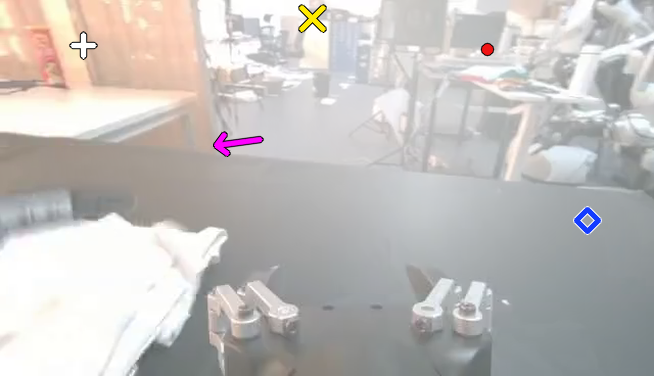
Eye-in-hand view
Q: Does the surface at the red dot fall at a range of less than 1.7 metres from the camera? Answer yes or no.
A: no
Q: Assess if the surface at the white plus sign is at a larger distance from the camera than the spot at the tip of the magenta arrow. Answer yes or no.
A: yes
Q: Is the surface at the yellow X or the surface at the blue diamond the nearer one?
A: the surface at the blue diamond
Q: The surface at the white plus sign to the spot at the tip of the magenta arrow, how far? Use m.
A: around 0.82 metres
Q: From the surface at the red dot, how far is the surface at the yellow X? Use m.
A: around 3.34 metres
